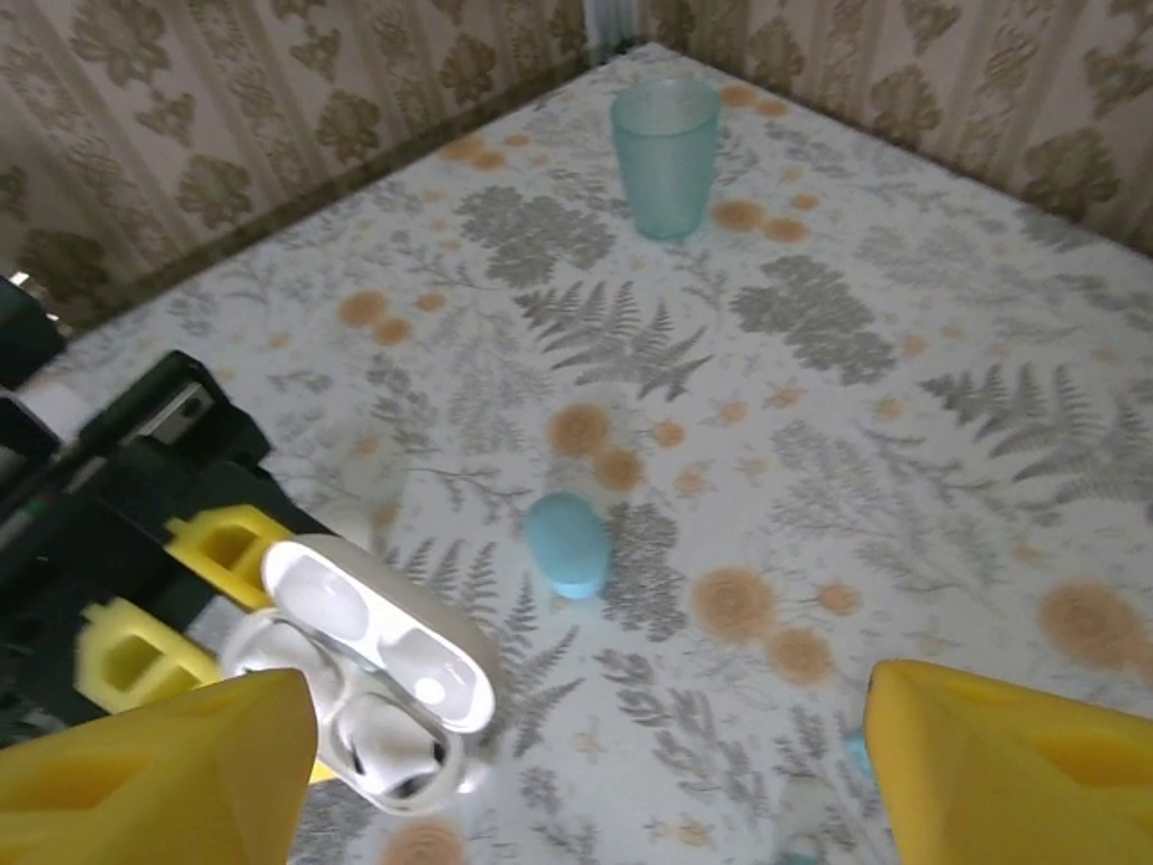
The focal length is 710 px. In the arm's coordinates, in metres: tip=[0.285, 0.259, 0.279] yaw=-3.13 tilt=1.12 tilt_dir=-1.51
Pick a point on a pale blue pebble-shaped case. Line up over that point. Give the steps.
Pale blue pebble-shaped case: pixel (566, 545)
Spot straight below the gripper: below the image
Offset right in the image ≈ -0.033 m
Offset up in the image ≈ 0.157 m
Image right, in the arm's axes = (cos(yaw), sin(yaw)) = (cos(-3.13), sin(-3.13)) = (-1.000, -0.012)
Image up, in the arm's axes = (-sin(yaw), cos(yaw)) = (0.012, -1.000)
Move = offset right × image right + offset up × image up = -0.033 × (-1.000, -0.012) + 0.157 × (0.012, -1.000) = (0.035, -0.157) m
New position = tip + move = (0.285, 0.259) + (0.035, -0.157) = (0.320, 0.102) m
Length of the move = √(0.035² + (-0.157)²) = 0.161 m
Lined up before the move (within 0.02 m)? 0.161 ≥ 0.02, so no
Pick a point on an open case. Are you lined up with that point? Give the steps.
Open case: pixel (388, 676)
Spot straight below the gripper: below the image
Offset right in the image ≈ -0.048 m
Offset up in the image ≈ 0.024 m
Image right, in the arm's axes = (cos(yaw), sin(yaw)) = (cos(-3.13), sin(-3.13)) = (-1.000, -0.012)
Image up, in the arm's axes = (-sin(yaw), cos(yaw)) = (0.012, -1.000)
Move = offset right × image right + offset up × image up = -0.048 × (-1.000, -0.012) + 0.024 × (0.012, -1.000) = (0.048, -0.023) m
New position = tip + move = (0.285, 0.259) + (0.048, -0.023) = (0.333, 0.236) m
Length of the move = √(0.048² + (-0.023)²) = 0.053 m
Lined up (within 0.02 m)? 0.053 ≥ 0.02, so no
